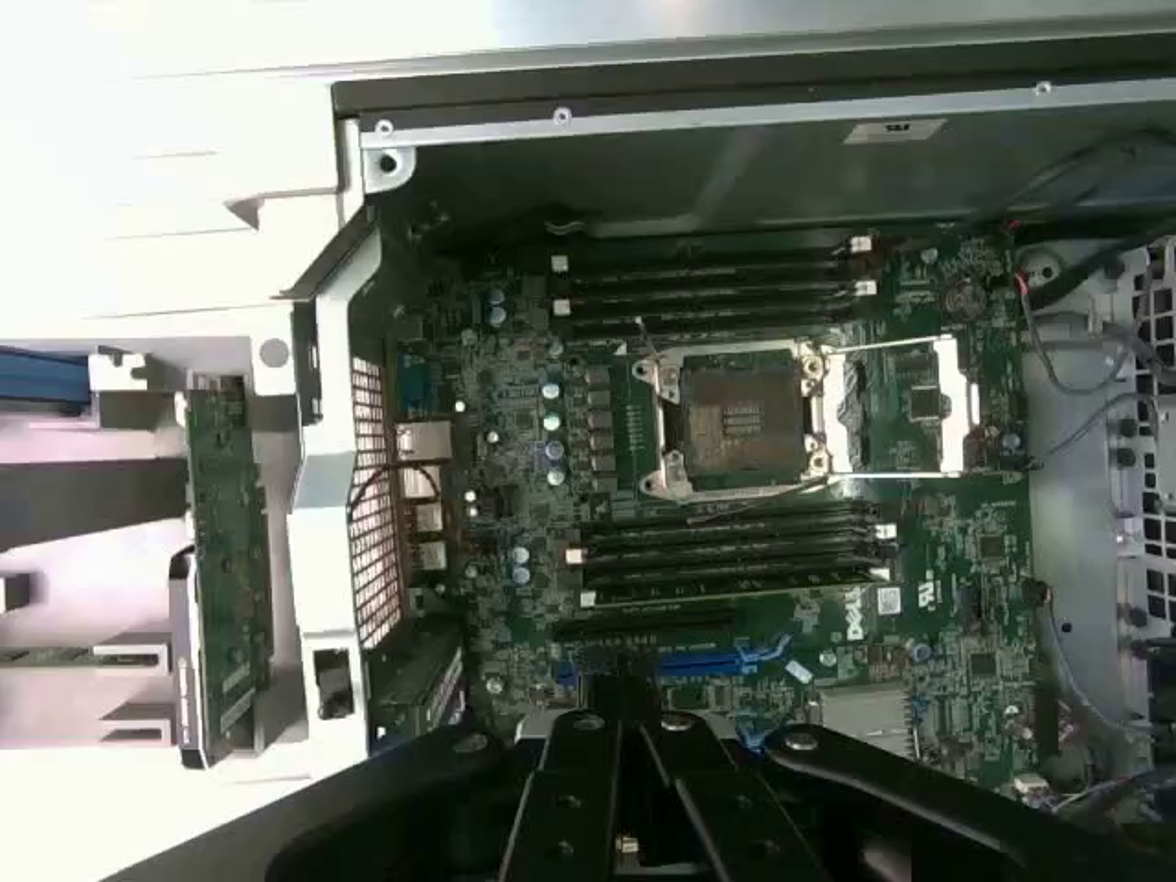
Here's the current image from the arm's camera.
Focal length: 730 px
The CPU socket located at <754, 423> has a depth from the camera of 35.2 cm.
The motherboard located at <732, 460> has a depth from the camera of 35.2 cm.
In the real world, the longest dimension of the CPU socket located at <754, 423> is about 14.0 cm.
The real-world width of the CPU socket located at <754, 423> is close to 7.1 cm.
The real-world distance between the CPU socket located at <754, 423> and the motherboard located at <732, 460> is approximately 2.1 cm.
